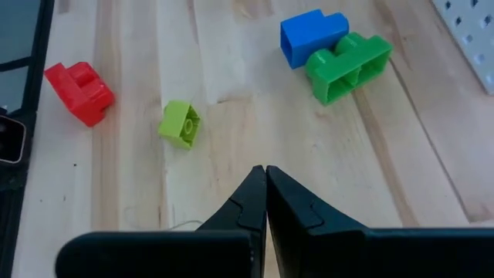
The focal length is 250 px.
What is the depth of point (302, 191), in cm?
8.0
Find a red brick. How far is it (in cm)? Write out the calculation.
Pixel: (78, 91)
Endpoints: (59, 62), (103, 117)
Apparent size = sqrt((103 - 59)^2 + (117 - 62)^2) = 70 px
True size ≈ 6.8 cm
Depth = focal length * true size / apparent size = 250 * 6.8 / 70 = 24.3 cm
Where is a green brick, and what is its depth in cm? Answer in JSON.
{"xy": [349, 66], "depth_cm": 20.0}
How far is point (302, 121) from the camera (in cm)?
22.3
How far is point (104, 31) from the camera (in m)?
0.299
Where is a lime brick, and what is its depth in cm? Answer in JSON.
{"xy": [180, 123], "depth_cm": 20.4}
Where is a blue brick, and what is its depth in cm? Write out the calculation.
Pixel: (308, 35)
Endpoints: (282, 48), (345, 17)
Apparent size = sqrt((345 - 282)^2 + (48 - 17)^2) = 70 px
True size ≈ 6.2 cm
Depth = focal length * true size / apparent size = 250 * 6.2 / 70 = 22.1 cm
